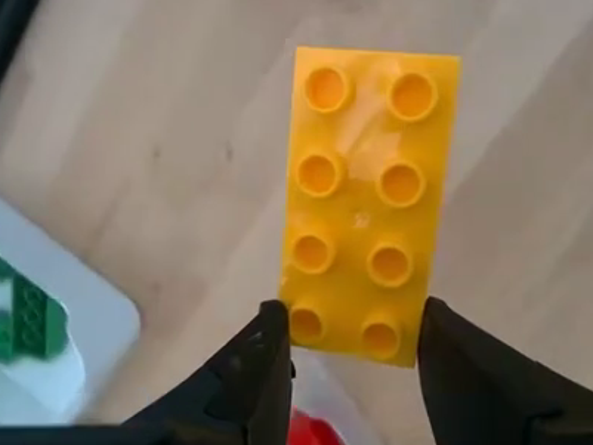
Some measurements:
How wide does the yellow block measure? (in centimetres) Digits only.

3.1

Estimate the physical length of the yellow block from the picture. (in centimetres) Digits only.

6.0

